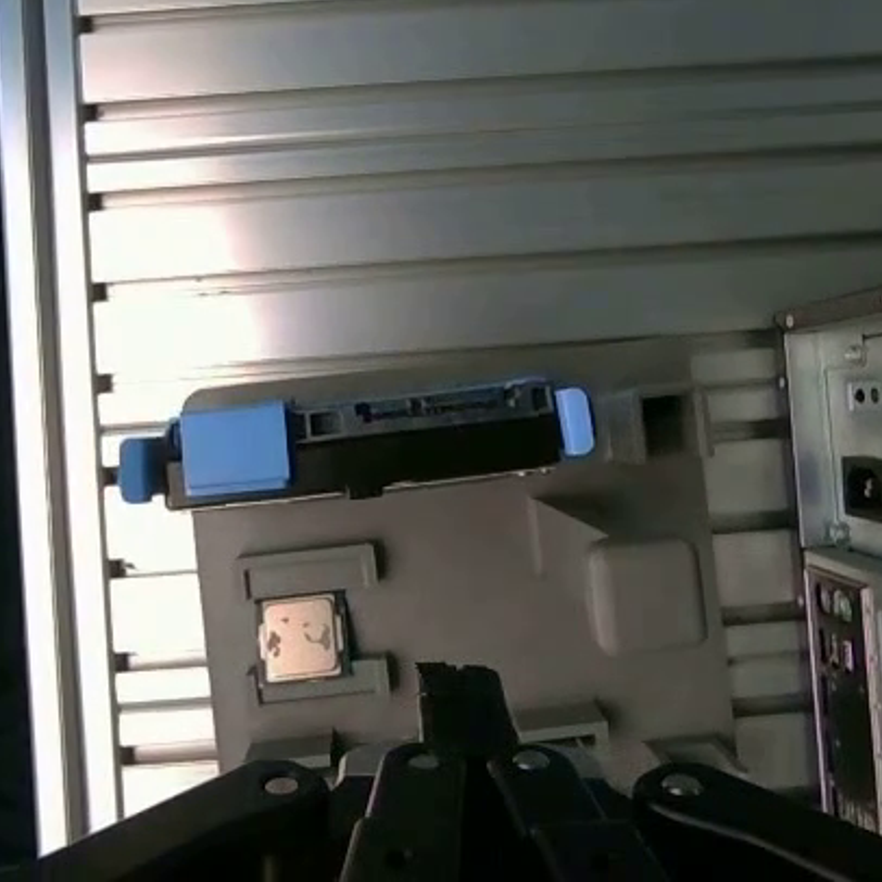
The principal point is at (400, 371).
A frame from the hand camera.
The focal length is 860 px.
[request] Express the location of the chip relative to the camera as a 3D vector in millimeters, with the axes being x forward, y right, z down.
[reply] (352, -42, 109)
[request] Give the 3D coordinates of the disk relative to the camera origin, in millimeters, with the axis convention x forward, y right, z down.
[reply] (217, 0, 18)
